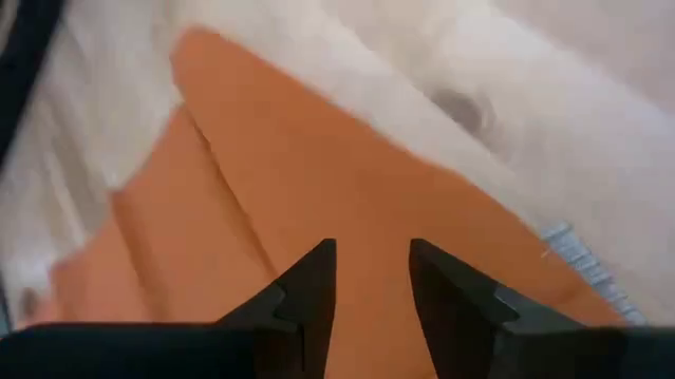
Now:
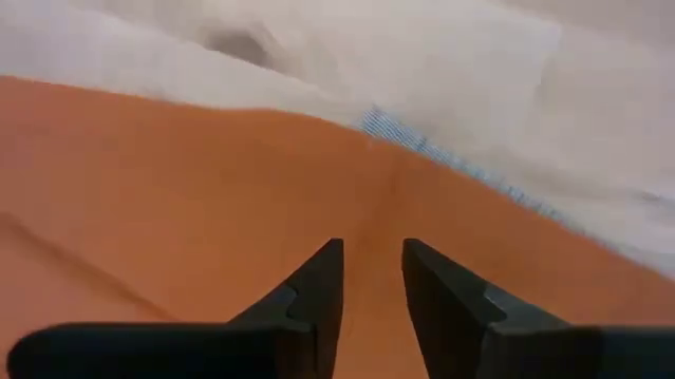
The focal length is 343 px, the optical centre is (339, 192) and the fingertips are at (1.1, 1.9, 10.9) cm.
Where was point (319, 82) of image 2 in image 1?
[517, 171]
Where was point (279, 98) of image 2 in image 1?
[473, 168]
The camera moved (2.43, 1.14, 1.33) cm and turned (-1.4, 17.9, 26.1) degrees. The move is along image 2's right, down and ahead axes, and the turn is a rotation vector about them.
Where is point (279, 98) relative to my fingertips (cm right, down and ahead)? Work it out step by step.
Same point in image 1: (473, 168)
Lens distortion: small
Corrected for the turn = (473, 168) rotated by (1.4, -17.9, -26.1) degrees = (339, 131)
Disparity in x = 339 - 279 = 60 px
Pixels from centre = 339 - 339 = 0 px
Depth = (focal length × move right - pixels from centre × move ahead) / disparity = (343 × 2.43 - 0 × 1.33) / 60 = (833.49 - 0) / 60 = 833.49 / 60 = 13.9 cm
Right of the camera = (x - centre x) × depth / focal length = (279 - 339) × 13.9 / 343 = -2.4 cm
Down from the camera = (y - centre y) × depth / focal length = (98 - 192) × 13.9 / 343 = -3.8 cm
Offset = (right, down, depth) - fingertips = (-2.4, -3.8, 13.9) - (1.1, 1.9, 10.9) = (-3.5, -5.7, 3.0) cm
If I closed now, would that point be between the fingertips? no
